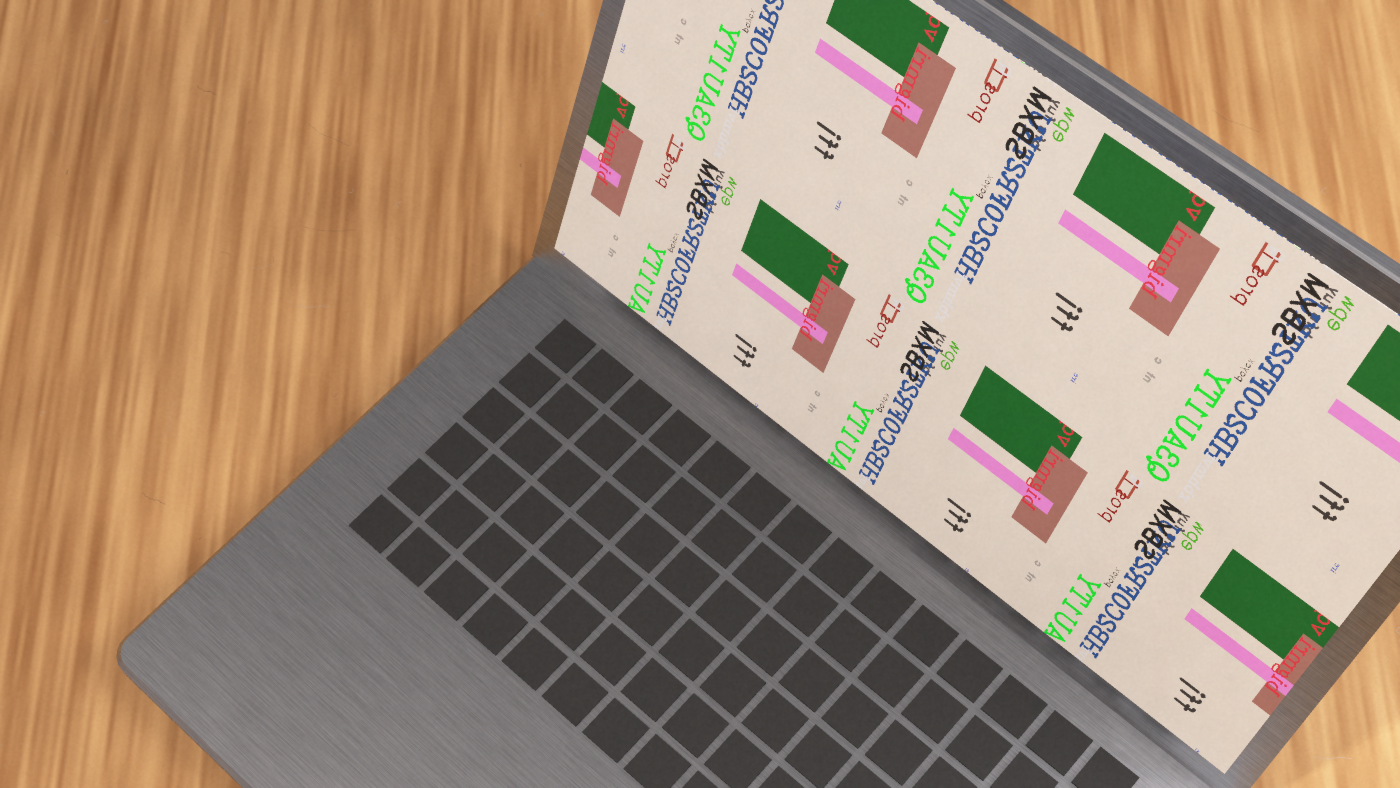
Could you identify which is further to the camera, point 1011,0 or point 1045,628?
point 1011,0

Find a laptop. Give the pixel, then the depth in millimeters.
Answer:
[837,448], 697 millimeters

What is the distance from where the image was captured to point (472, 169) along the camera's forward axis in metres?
0.787

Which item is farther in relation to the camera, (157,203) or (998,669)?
(157,203)

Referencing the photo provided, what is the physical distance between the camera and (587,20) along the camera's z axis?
81.9 cm

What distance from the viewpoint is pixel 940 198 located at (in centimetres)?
62.3

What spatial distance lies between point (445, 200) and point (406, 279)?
0.124ft

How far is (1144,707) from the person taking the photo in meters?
0.659

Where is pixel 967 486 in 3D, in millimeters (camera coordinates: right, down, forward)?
(90, 31, 667)

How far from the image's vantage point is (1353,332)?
1.813 ft

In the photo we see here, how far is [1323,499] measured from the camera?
582 millimetres

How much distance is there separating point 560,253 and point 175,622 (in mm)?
193

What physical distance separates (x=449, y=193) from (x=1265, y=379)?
1.120ft

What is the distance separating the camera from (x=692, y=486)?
70.9cm

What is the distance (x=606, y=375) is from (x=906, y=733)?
17.1 cm

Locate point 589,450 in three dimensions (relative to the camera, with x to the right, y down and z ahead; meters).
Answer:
(-0.040, 0.020, 0.716)

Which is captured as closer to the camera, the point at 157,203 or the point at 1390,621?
the point at 1390,621

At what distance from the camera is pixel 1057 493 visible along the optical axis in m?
0.644
